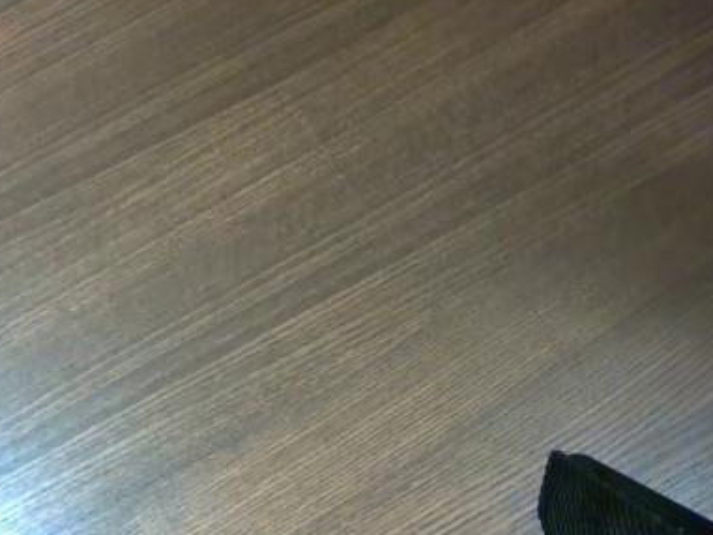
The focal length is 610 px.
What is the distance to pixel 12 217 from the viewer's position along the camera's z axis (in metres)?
0.317

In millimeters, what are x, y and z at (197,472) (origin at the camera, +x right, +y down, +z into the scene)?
(-80, 103, 299)

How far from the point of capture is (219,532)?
0.294 metres

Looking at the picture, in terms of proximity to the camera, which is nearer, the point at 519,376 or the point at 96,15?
the point at 519,376

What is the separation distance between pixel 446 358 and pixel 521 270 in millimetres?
60

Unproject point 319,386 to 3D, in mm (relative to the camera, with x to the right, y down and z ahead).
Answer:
(-20, 60, 311)

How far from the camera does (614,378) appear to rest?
0.320 metres

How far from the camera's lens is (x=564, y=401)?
31.7cm

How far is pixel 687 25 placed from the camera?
362 mm

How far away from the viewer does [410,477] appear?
1.001 ft

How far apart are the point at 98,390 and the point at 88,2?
0.759 ft

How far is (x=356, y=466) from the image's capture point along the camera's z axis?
304 millimetres

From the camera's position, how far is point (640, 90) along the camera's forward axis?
1.156ft

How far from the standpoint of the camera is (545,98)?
349 mm

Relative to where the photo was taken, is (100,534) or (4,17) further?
(4,17)

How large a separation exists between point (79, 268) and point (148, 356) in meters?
0.063

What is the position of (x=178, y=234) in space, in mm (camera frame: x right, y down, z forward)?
(-97, -18, 321)

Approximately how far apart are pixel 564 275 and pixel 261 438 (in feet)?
0.576

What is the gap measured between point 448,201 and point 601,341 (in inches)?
4.06

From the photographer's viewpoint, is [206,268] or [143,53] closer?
[206,268]

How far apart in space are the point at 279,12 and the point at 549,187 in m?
0.182
